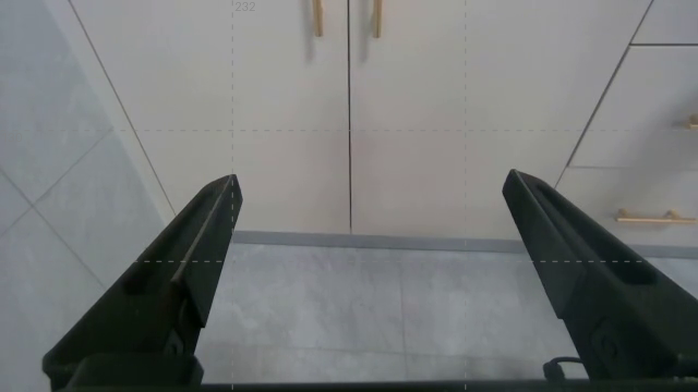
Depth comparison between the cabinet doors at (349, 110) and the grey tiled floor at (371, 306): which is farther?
Comparing the grey tiled floor at (371, 306) and the cabinet doors at (349, 110), the more distant object is the grey tiled floor.
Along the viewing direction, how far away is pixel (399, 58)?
The depth of pixel (399, 58) is 21.3 inches.
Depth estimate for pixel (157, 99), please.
Seen from the camera, pixel (157, 99) lies at a depth of 24.3 inches.
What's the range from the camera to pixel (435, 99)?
In this image, the depth of pixel (435, 99) is roughly 23.1 inches.
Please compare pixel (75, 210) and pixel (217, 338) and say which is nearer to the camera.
In the depth comparison of pixel (75, 210) and pixel (217, 338), the closer one is pixel (75, 210).
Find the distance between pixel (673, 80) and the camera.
Pixel (673, 80) is at a depth of 21.4 inches.
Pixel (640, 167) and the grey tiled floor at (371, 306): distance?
The estimated distance from the grey tiled floor at (371, 306) to pixel (640, 167) is 24.2 inches.
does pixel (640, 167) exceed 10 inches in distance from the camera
Yes
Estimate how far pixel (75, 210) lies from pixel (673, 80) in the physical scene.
The distance from pixel (673, 80) to pixel (75, 210) is 38.8 inches.
